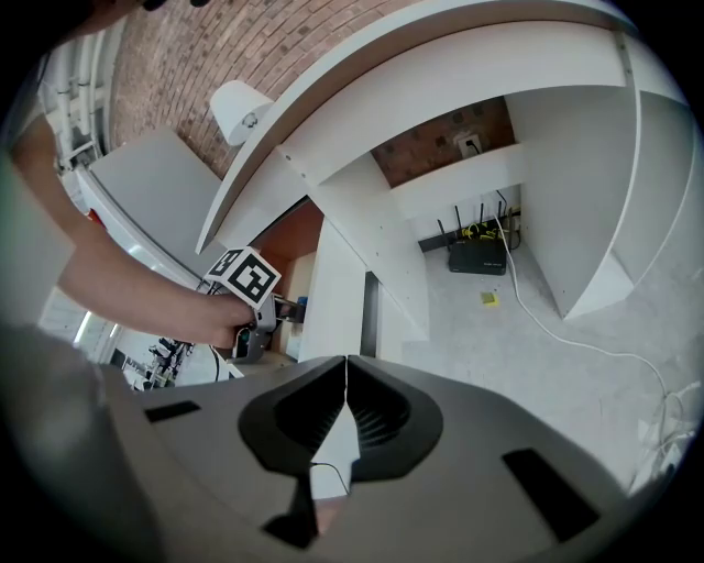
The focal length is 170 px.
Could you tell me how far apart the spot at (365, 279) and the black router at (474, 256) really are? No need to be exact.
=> 0.60 m
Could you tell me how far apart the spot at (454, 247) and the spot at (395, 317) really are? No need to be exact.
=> 0.56 m
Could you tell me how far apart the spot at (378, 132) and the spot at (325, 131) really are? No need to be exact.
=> 0.06 m
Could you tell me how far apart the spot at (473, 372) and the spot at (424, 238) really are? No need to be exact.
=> 0.64 m
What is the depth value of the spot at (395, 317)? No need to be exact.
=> 0.41 m
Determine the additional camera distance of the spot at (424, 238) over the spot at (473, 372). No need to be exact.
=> 0.36 m
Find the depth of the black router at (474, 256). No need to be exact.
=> 0.64 m
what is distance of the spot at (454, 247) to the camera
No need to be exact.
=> 0.73 m
